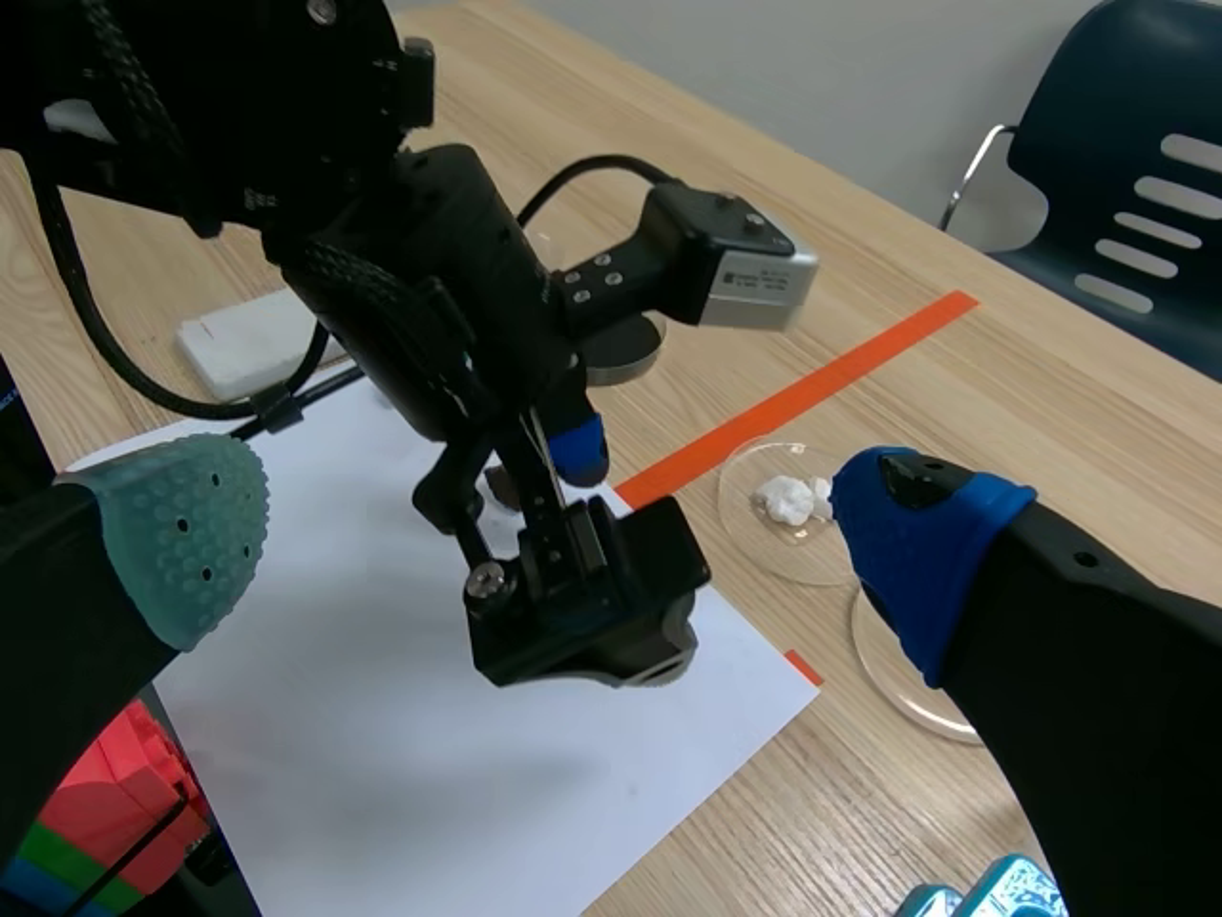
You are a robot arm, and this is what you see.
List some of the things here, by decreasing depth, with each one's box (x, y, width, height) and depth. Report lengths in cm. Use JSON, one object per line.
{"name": "dark blue plastic chair", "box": [941, 0, 281, 380], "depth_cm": 94.6}
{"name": "orange tape strip", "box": [617, 290, 361, 218], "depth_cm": 41.0}
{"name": "white cotton ball", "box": [810, 478, 22, 44], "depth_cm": 37.9}
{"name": "white cotton ball", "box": [754, 476, 61, 51], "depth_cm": 37.3}
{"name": "clear petri dish", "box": [718, 441, 137, 145], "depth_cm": 36.8}
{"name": "clear petri dish", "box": [852, 590, 128, 155], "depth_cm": 32.8}
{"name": "white paper sheet", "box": [157, 382, 660, 535], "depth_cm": 28.5}
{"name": "red plastic object", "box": [40, 701, 168, 193], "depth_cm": 23.5}
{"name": "blue patterned object", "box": [831, 447, 206, 241], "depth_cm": 9.8}

